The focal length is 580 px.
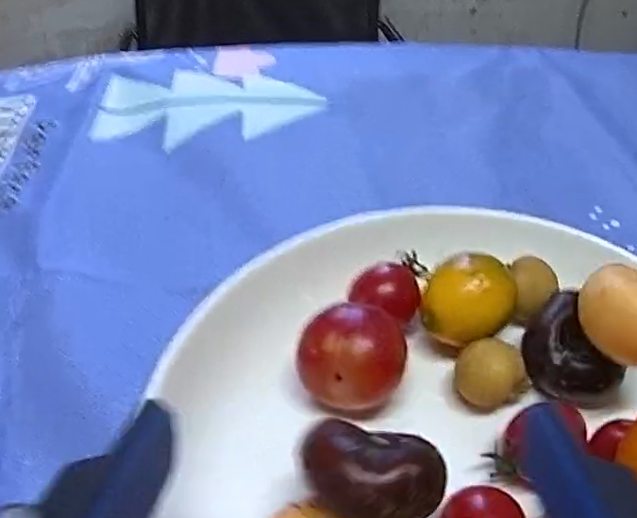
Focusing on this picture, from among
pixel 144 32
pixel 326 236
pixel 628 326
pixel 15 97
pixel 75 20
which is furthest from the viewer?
pixel 75 20

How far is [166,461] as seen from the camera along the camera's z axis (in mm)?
103

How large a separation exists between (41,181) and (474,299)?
0.847 ft

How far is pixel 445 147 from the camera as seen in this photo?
1.203 feet

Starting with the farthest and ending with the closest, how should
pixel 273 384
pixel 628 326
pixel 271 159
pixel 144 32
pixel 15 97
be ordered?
pixel 144 32, pixel 15 97, pixel 271 159, pixel 273 384, pixel 628 326

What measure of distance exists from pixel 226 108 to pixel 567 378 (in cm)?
27.9

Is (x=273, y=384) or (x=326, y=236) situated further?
(x=326, y=236)

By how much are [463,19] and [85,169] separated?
3.781 ft

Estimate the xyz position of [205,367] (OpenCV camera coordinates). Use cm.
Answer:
(-4.2, 4.0, 20.9)

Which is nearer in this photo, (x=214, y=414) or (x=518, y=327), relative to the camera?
(x=214, y=414)

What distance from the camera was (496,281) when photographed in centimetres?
22.6

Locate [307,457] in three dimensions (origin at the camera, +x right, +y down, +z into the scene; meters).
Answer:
(-0.003, 0.055, 0.153)

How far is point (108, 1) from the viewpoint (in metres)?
1.069

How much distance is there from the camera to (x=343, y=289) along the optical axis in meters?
0.250

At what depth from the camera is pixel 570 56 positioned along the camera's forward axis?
1.569 feet

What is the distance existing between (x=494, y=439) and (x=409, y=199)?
155mm

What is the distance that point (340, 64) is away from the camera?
1.439ft

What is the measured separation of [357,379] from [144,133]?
23.7cm

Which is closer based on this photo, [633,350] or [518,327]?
[633,350]

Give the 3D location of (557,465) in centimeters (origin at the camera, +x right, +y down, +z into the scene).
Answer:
(4.4, 3.8, 9.5)

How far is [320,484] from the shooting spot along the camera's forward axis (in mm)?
148

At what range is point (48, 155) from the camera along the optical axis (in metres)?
0.340

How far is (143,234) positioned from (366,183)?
12.9cm
